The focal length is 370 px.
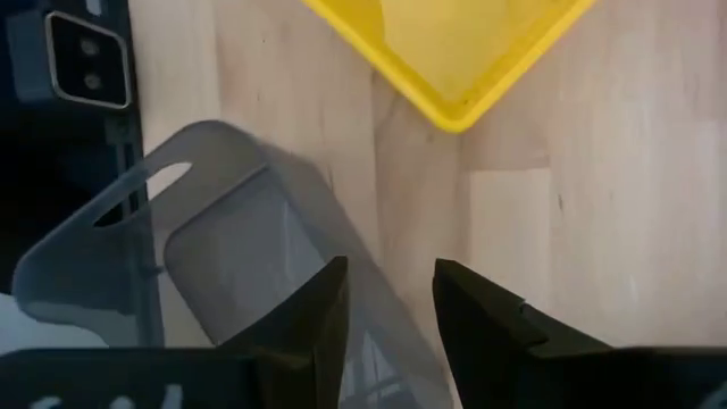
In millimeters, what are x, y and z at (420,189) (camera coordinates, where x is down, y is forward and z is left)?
(-9, 206, -33)

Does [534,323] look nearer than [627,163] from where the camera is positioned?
Yes

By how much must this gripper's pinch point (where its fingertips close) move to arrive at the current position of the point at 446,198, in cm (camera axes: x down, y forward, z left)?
(-2.3, 9.5, -3.7)

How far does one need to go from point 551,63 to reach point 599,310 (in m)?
0.132

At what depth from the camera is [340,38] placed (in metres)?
0.206

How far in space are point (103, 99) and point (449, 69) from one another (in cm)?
18.8

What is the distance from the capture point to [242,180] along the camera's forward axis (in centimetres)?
22.6

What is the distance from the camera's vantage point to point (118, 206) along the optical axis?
9.17 inches

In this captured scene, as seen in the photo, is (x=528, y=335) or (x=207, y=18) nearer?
(x=528, y=335)

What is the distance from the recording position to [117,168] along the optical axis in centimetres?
23.1

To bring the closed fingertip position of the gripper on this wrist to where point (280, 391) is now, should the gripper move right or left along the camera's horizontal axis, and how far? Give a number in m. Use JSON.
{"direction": "left", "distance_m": 0.020}

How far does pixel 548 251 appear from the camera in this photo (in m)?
0.196

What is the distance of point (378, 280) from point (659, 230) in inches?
5.81

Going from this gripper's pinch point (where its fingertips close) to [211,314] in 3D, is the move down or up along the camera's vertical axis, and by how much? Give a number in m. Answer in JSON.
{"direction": "down", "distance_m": 0.052}

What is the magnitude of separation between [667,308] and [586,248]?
50mm

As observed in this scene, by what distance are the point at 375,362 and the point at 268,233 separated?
101 mm

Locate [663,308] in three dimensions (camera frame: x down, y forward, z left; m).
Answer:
(0.053, 0.188, -0.156)

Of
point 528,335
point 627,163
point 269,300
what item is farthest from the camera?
point 269,300

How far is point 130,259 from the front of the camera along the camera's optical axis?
0.237 metres

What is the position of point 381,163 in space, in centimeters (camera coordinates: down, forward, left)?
(-2.4, 20.9, -1.1)

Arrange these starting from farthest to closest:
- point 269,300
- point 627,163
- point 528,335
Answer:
point 269,300
point 627,163
point 528,335

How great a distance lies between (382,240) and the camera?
0.700 ft

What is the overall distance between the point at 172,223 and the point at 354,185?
123 millimetres

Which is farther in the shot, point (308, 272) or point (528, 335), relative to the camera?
point (308, 272)

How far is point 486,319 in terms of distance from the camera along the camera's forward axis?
72 mm

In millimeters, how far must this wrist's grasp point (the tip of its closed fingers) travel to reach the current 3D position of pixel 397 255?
104

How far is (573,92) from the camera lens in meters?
0.186
